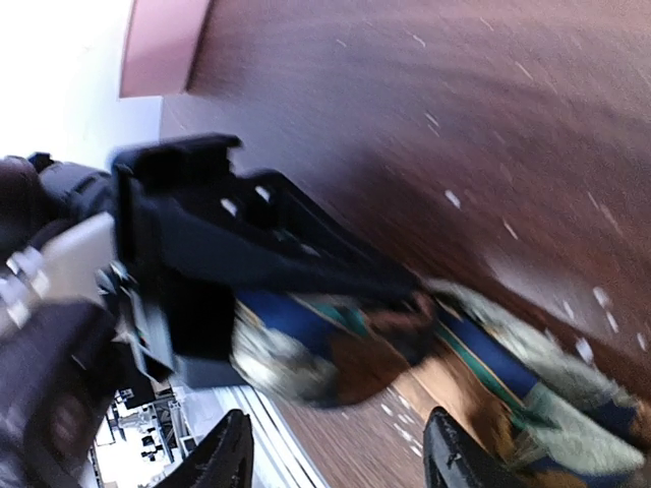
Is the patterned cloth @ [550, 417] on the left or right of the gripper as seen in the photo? The answer is right.
